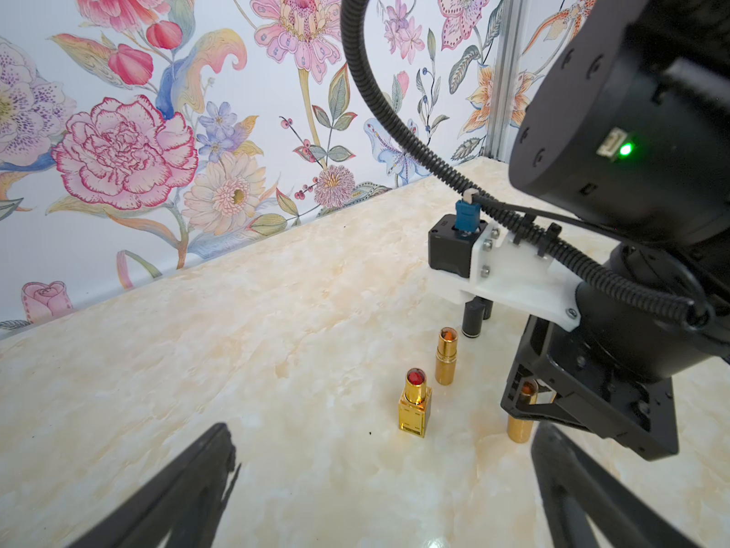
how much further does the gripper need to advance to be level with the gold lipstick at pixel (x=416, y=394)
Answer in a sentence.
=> Along the gripper's pointing direction, the gold lipstick at pixel (x=416, y=394) lies ahead of the fingertips by 4.3 inches.
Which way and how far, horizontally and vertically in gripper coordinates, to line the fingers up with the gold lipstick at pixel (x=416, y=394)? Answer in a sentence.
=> The sideways and vertical offset from the gripper's axis to the gold lipstick at pixel (x=416, y=394) is 1.0 inches right and 4.1 inches down.
